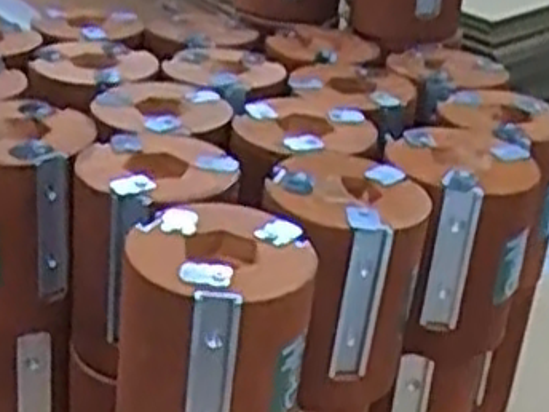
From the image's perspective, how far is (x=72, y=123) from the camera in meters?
0.52

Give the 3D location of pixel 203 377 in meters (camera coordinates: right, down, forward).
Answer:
(-0.029, 0.070, 0.400)

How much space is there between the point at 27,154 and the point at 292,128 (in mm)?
149

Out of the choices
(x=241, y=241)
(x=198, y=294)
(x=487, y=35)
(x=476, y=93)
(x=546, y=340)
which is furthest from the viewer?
(x=487, y=35)

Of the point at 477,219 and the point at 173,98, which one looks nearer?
the point at 477,219

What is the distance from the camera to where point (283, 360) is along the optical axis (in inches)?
15.94

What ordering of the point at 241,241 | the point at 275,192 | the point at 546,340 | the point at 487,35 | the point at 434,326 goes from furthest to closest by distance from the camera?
1. the point at 487,35
2. the point at 546,340
3. the point at 434,326
4. the point at 275,192
5. the point at 241,241

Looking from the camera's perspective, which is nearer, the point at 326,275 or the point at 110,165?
the point at 326,275

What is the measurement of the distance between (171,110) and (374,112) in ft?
0.40

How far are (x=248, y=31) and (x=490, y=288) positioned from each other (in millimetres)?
302

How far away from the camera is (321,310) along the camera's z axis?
1.474 ft

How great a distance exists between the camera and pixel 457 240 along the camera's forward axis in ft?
1.66

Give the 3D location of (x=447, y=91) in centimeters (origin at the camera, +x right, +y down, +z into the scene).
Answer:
(11.2, -7.4, 63.7)

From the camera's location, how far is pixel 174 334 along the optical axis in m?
0.39

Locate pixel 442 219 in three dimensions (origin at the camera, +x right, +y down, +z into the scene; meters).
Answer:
(0.085, 0.007, 0.500)

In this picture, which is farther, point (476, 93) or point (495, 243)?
point (476, 93)

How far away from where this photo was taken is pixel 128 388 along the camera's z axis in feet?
1.39

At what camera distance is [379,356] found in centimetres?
48.7

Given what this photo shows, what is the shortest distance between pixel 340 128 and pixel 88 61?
0.18 m

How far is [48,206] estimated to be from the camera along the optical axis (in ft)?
1.63

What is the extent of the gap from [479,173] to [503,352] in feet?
0.51

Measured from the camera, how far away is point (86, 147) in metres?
0.50

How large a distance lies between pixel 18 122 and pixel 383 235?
21.2 centimetres
